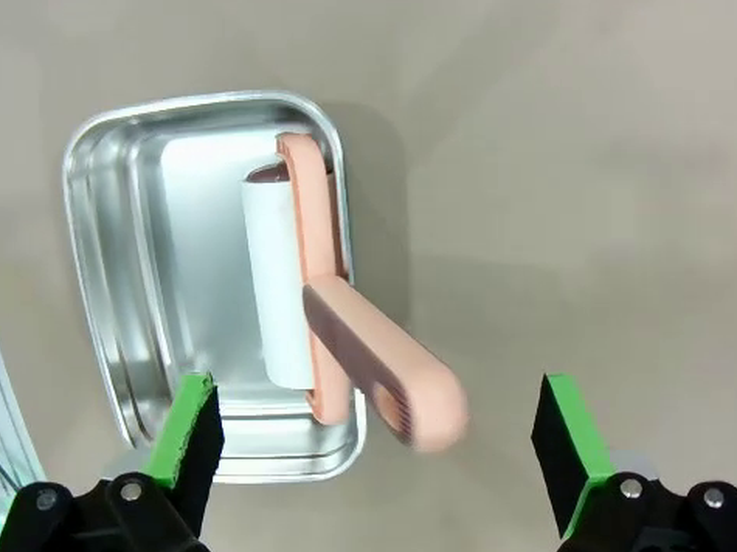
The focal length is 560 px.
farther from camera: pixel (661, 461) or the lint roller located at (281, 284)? pixel (661, 461)
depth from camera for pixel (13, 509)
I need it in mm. about 82mm
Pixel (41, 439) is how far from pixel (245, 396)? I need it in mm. about 167mm
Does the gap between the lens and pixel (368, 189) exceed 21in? no
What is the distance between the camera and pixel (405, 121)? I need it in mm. about 275mm
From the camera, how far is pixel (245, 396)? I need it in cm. about 32cm
